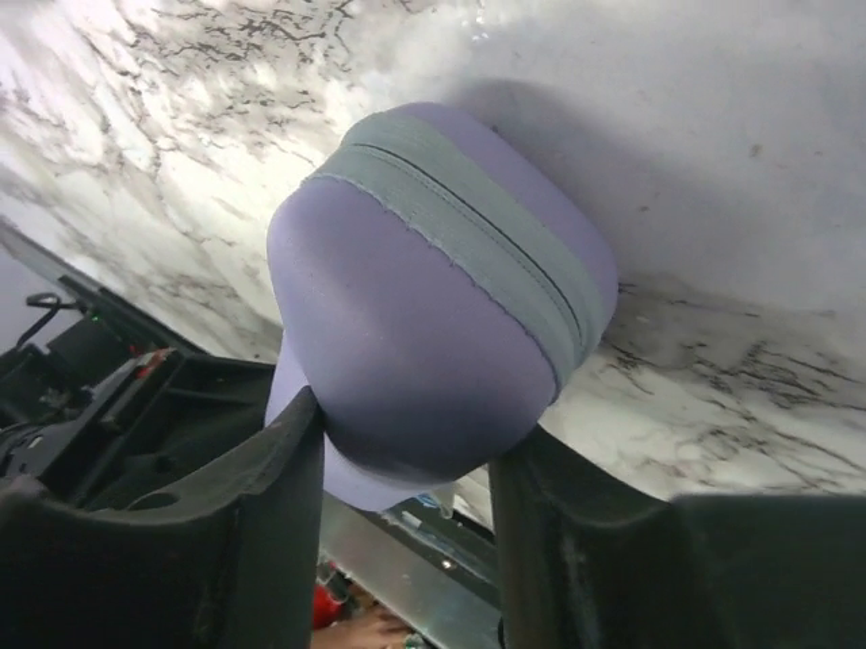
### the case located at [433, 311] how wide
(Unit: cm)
Approx. 6.5 cm

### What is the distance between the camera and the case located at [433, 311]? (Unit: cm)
Approx. 9.5 cm

